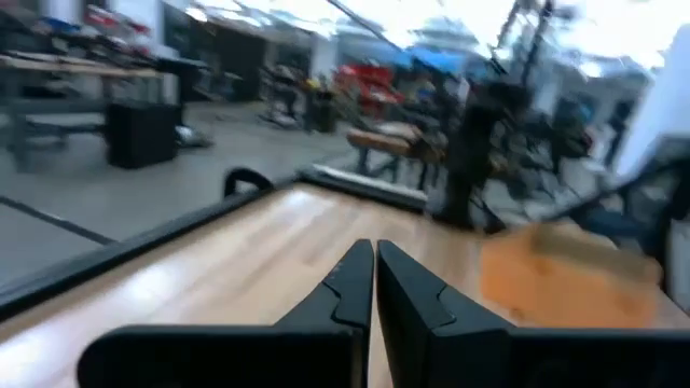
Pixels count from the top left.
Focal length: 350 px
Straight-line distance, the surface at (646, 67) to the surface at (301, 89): 4181 millimeters.
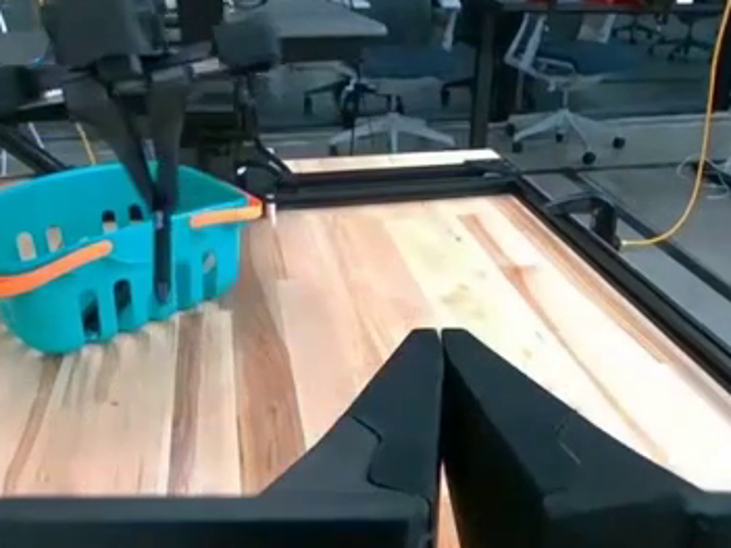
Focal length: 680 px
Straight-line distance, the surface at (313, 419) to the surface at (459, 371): 407 millimeters.
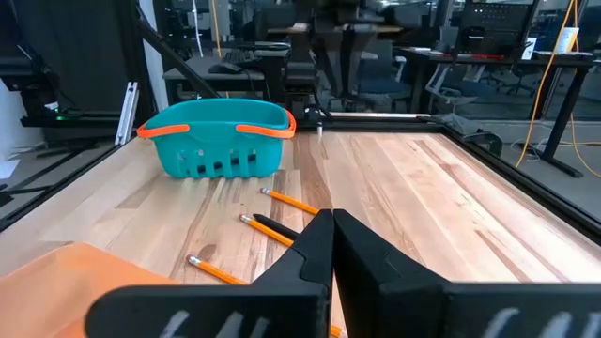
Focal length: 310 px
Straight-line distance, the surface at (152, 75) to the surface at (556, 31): 2911 millimeters.
